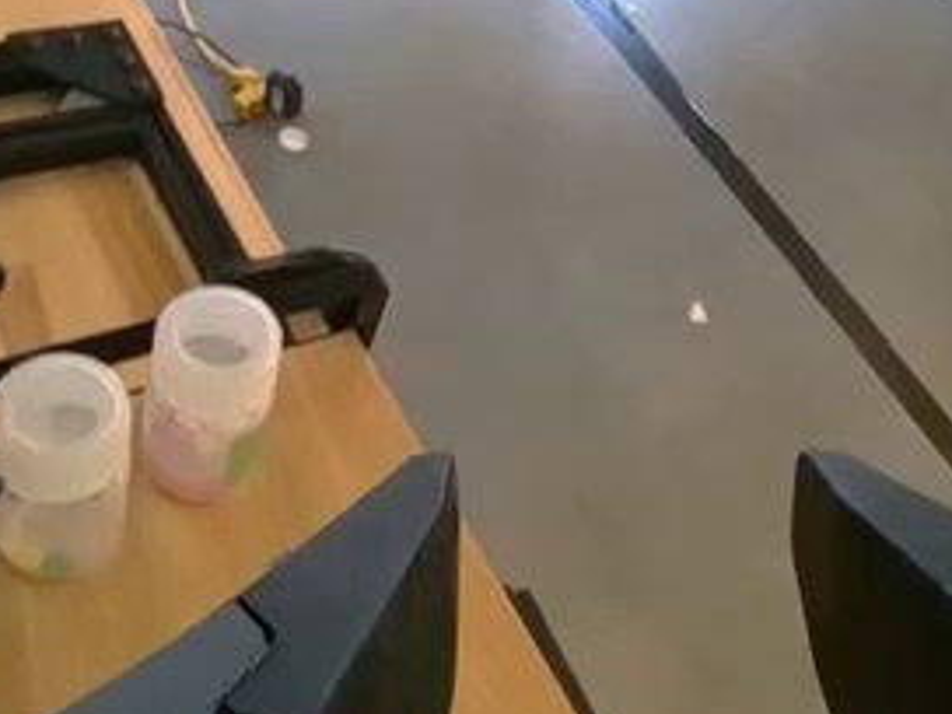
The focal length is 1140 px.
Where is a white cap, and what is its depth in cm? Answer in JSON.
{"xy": [61, 411], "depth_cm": 28.9}
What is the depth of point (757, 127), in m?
2.238
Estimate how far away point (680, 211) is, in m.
2.013
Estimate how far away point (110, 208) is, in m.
0.553
